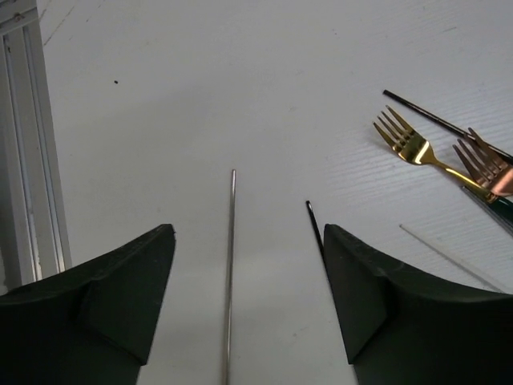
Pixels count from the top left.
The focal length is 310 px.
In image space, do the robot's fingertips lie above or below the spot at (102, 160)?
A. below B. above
A. below
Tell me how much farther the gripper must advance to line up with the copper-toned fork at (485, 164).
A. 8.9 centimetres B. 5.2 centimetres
A. 8.9 centimetres
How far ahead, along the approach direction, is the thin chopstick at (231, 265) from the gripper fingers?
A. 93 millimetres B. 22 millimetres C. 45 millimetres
C. 45 millimetres
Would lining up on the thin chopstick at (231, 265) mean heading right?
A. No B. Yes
A. No
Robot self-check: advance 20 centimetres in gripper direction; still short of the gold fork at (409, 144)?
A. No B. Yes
A. No
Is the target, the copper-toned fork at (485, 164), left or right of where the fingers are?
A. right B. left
A. right
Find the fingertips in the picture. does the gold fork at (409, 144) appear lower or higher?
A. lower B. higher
B. higher
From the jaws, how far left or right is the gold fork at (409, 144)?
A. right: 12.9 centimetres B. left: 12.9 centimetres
A. right: 12.9 centimetres
